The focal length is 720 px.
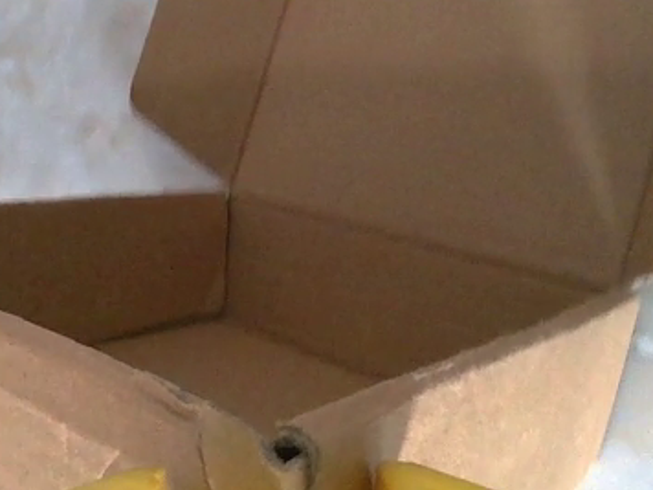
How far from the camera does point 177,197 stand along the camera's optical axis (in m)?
0.25

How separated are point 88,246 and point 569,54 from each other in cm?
15.8

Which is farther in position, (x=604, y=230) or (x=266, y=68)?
(x=266, y=68)

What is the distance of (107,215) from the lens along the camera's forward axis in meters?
0.23

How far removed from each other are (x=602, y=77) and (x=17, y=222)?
17.4cm

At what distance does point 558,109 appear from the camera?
0.22 m

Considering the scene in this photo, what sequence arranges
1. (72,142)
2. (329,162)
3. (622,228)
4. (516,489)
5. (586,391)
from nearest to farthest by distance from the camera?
(516,489)
(586,391)
(622,228)
(329,162)
(72,142)

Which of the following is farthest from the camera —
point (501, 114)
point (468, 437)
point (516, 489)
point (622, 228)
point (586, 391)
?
point (501, 114)

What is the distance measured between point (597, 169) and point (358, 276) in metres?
0.08

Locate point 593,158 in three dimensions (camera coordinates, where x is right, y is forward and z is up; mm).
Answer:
(76, 212, 25)

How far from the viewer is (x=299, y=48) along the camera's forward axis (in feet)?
0.88

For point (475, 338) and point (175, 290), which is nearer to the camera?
point (475, 338)

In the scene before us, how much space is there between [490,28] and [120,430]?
0.18 meters

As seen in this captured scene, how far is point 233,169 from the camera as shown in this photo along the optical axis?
0.905ft

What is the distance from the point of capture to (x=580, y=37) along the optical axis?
0.719ft

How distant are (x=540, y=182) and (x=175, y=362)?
12.5 centimetres

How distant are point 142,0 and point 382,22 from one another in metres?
0.14

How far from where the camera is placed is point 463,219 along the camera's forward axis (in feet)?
0.75

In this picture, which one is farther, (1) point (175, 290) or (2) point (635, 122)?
(1) point (175, 290)

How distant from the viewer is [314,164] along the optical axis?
258 millimetres

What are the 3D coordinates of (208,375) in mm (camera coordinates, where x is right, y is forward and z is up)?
(-37, 225, -41)

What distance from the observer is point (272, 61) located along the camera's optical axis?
0.896 feet

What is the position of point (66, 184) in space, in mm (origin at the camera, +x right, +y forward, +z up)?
(-125, 339, 29)
